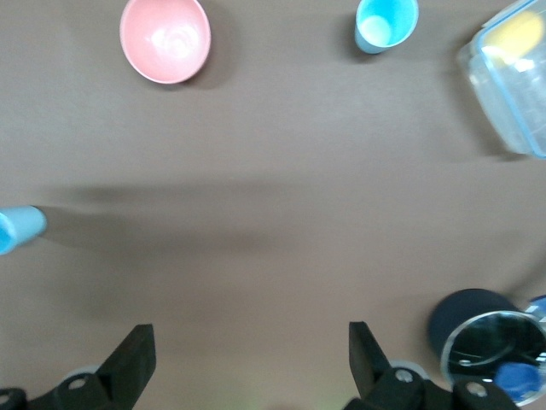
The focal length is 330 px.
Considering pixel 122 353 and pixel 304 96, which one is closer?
pixel 122 353

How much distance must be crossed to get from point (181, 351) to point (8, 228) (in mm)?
372

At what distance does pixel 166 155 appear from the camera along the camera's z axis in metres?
0.571

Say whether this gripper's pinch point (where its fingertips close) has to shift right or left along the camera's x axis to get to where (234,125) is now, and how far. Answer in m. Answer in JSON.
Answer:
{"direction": "left", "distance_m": 0.057}

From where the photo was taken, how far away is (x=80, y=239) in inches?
24.29

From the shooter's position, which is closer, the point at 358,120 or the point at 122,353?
the point at 122,353

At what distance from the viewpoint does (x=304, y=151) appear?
550mm

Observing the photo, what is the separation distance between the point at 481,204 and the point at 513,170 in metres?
0.071

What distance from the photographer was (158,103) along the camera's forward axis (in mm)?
554

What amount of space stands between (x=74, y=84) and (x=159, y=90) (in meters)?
0.149

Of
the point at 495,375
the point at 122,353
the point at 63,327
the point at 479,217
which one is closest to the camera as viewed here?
the point at 122,353

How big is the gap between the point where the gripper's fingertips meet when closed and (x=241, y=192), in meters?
0.421

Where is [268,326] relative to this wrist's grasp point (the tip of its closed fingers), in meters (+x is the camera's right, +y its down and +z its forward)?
(-0.002, 0.167, 0.458)

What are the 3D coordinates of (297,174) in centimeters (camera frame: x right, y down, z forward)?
(3.8, -5.3, 55.9)

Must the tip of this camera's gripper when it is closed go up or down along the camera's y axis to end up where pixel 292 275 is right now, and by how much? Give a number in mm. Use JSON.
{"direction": "down", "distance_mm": 65}

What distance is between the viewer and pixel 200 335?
2.092 ft

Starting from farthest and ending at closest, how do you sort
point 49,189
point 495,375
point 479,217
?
point 49,189, point 479,217, point 495,375

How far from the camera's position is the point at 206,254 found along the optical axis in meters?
0.603

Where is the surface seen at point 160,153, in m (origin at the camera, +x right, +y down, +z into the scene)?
(-0.198, -0.092, 0.571)

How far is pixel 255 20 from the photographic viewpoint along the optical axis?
0.515m

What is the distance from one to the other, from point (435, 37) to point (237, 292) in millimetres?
535

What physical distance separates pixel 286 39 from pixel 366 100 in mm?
159

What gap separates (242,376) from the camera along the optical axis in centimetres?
64.9

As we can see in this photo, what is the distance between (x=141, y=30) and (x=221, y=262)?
0.399 meters

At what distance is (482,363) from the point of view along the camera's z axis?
543mm

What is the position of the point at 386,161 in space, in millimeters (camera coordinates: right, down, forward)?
(183, -75, 543)

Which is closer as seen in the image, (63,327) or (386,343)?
(386,343)
